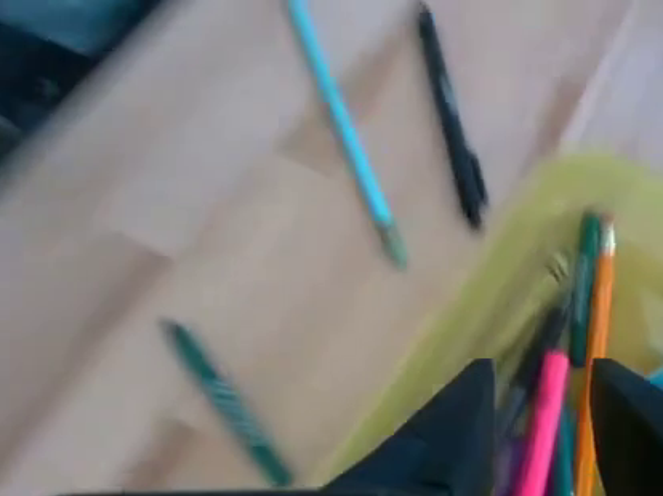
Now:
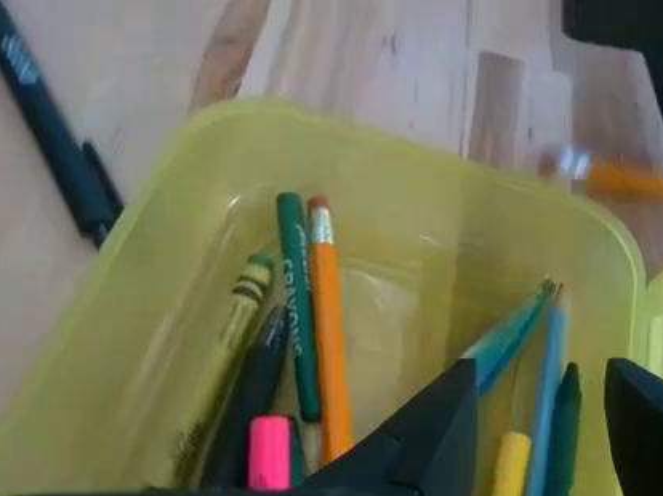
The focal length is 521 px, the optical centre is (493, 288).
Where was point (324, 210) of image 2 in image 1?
[611, 225]
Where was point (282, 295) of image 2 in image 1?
[573, 279]
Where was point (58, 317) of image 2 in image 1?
[444, 259]
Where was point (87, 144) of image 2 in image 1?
[475, 155]
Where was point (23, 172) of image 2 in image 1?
[437, 166]
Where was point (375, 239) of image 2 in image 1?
[641, 255]
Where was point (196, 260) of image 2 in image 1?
[524, 242]
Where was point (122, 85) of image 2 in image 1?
[497, 117]
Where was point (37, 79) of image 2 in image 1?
[456, 109]
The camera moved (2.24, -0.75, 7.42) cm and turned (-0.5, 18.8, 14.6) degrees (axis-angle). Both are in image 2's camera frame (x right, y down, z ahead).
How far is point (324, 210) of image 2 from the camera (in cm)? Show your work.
Match in image 1: (611, 225)
Lens distortion: small
With the camera's turn undone = (611, 225) rotated by (0.5, -18.8, -14.6) degrees = (420, 216)
Disparity in x = 420 - 324 = 96 px
Pixels from centre = 420 - 493 = -73 px
Depth = (focal length * move right - pixels from centre * move ahead) / disparity = (521 * 2.24 - (-73) * 7.42) / 96 = (1167.04 - (-541.66)) / 96 = 1708.7 / 96 = 17.8 cm
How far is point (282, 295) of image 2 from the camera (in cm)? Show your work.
Match in image 1: (573, 279)
Lens distortion: small
With the camera's turn undone = (573, 279) rotated by (0.5, -18.8, -14.6) degrees = (397, 276)
Disparity in x = 397 - 282 = 115 px
Pixels from centre = 397 - 493 = -96 px
Depth = (focal length * move right - pixels from centre * move ahead) / disparity = (521 * 2.24 - (-96) * 7.42) / 115 = (1167.04 - (-712.32)) / 115 = 1879.36 / 115 = 16.3 cm
